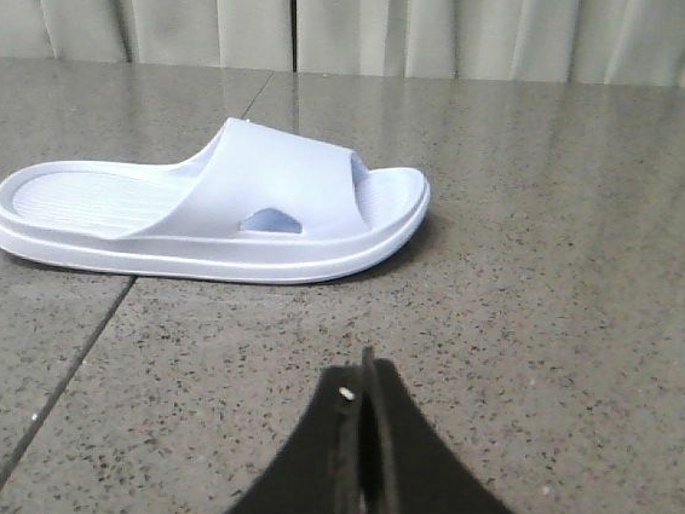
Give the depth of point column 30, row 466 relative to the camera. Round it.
20 centimeters.

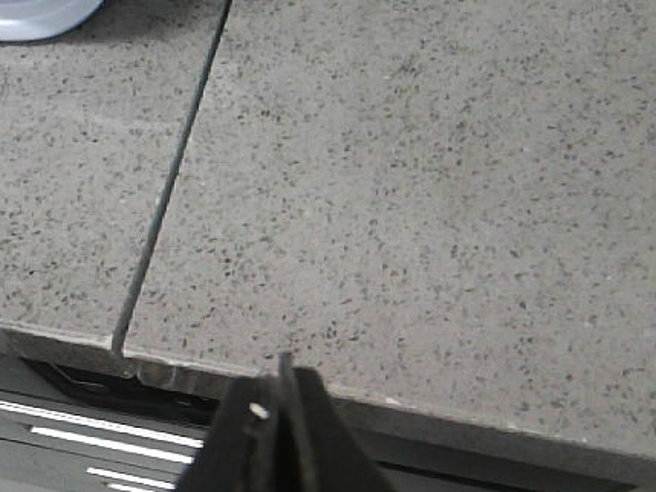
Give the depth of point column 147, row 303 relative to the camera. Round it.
27 centimeters.

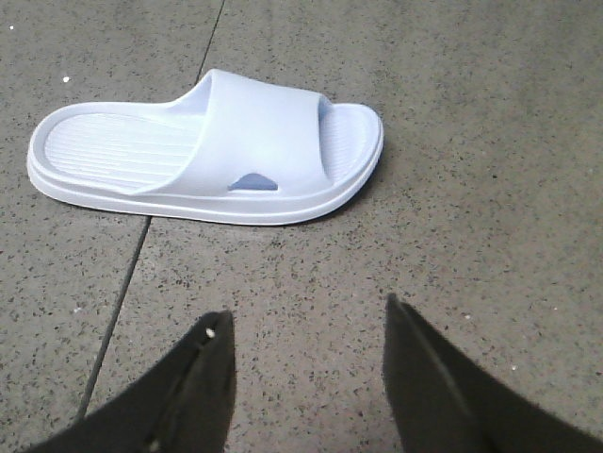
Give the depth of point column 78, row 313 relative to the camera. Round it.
26 centimeters.

